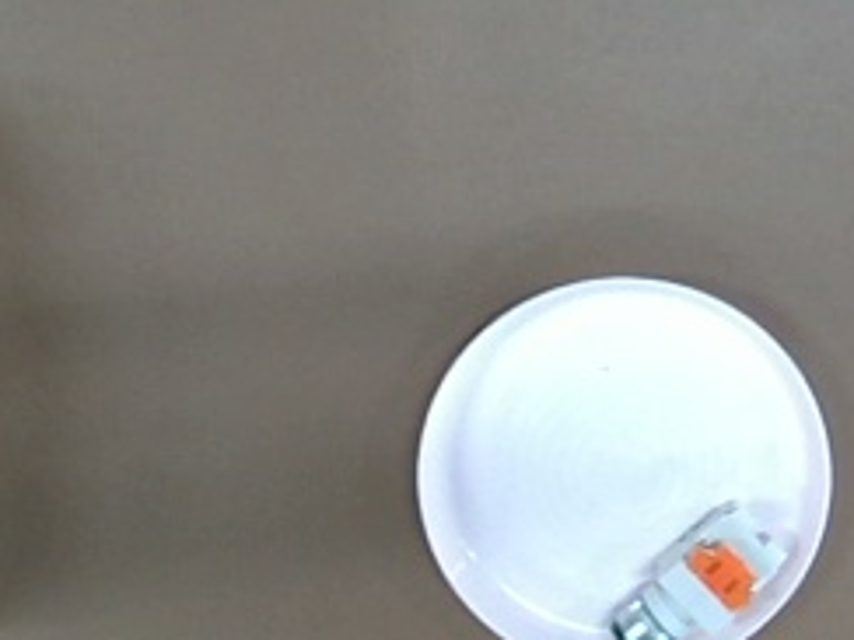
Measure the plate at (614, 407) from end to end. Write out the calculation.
True size ≈ 18.5 cm
Opposite edges: (481, 620), (768, 333)
Size in pixels = sqrt((768 - 481)^2 + (620 - 333)^2) = 406 px
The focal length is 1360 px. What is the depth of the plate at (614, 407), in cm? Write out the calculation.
Depth = focal length * true size / size in pixels = 1360 * 18.5 / 406 = 62.0 cm
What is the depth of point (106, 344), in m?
0.619
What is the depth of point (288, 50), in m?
0.597
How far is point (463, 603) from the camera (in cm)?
63.6
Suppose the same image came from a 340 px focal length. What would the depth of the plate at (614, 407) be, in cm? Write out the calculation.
Depth = focal length * true size / size in pixels = 340 * 18.5 / 406 = 15.5 cm
